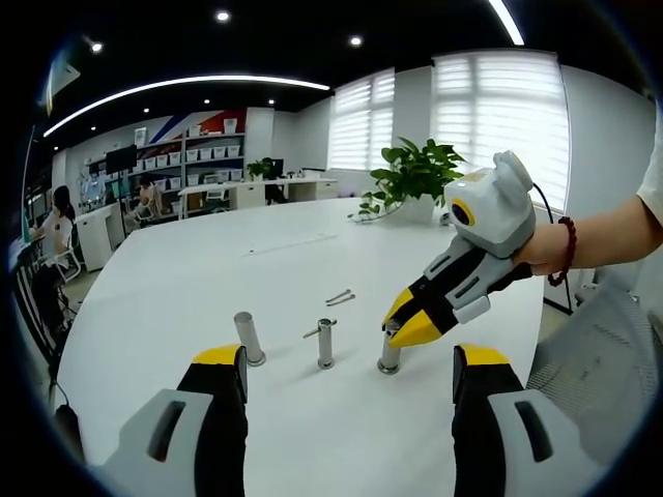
The distance from the camera to the spot at pixel (379,134) is three hundred five centimetres.
The distance from the camera to the spot at pixel (386,358) is twenty-one centimetres.
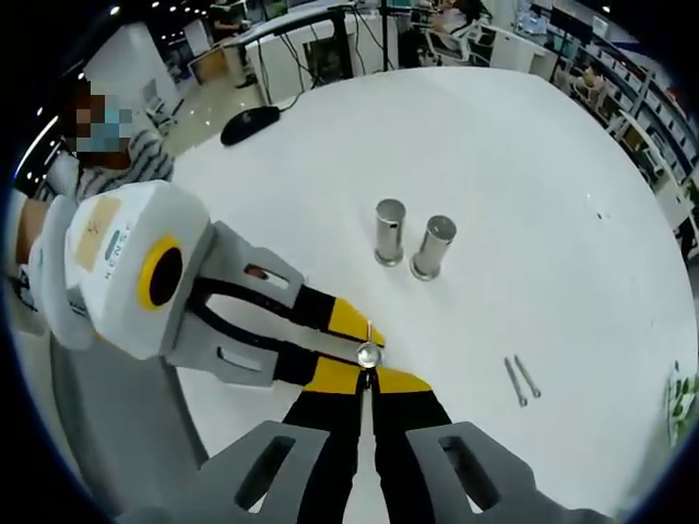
The distance from the camera to the spot at pixel (330,189) is twenty-four centimetres.
The distance from the camera to the spot at pixel (465,111) is twenty-nine centimetres.
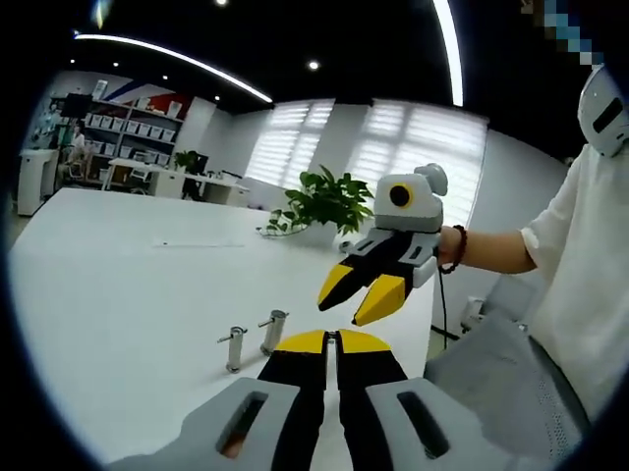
The distance from the camera to the spot at pixel (272,164) is three hundred sixty-four centimetres.
The distance from the camera to the spot at pixel (417,175) is nineteen centimetres.
